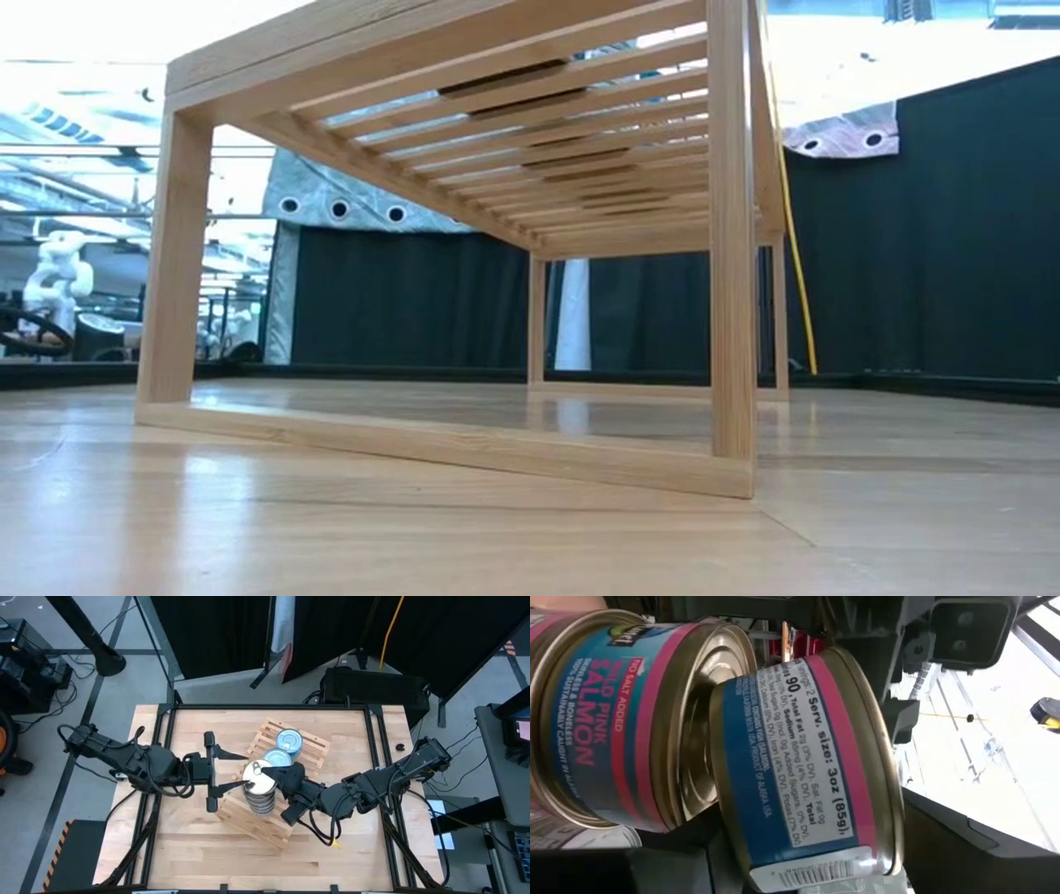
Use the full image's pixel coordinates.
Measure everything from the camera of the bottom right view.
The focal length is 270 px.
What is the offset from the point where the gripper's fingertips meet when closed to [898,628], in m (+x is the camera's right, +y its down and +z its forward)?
(0.039, -0.077, 0.022)

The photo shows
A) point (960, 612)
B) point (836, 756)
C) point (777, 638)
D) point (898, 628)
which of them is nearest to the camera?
point (836, 756)

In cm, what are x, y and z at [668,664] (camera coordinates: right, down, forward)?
(-3.5, -2.3, 7.3)

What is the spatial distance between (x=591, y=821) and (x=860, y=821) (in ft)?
0.30

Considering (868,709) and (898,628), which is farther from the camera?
(898,628)

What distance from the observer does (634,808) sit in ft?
0.26

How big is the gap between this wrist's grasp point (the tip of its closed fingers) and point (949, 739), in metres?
4.04

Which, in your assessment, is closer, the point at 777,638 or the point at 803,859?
the point at 803,859

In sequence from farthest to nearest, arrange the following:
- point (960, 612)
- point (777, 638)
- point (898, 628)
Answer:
point (777, 638), point (960, 612), point (898, 628)

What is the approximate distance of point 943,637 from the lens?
7.01 inches

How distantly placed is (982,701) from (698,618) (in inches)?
134.65

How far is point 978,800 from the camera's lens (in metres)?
2.92

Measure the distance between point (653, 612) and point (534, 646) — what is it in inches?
20.42

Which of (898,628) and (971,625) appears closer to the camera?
(898,628)

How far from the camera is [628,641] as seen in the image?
8.0 centimetres

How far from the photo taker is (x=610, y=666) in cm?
7.5

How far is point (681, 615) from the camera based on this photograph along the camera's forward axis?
19.09 inches

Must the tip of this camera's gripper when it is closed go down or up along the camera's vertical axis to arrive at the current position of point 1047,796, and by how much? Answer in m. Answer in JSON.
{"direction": "down", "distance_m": 0.393}

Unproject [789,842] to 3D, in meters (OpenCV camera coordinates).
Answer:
(-0.002, 0.025, 0.069)

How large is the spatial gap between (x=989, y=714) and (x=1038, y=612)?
1.72 metres

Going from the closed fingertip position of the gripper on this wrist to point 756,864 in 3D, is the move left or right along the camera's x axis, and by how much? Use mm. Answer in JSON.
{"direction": "left", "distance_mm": 21}

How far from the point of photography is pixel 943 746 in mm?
3650

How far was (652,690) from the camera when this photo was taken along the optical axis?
0.232 feet

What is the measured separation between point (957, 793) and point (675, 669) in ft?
12.30

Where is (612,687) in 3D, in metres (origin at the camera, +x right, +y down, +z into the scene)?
(-0.050, -0.016, 0.072)

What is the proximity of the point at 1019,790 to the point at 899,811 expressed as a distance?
10.630ft

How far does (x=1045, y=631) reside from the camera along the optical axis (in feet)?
4.40
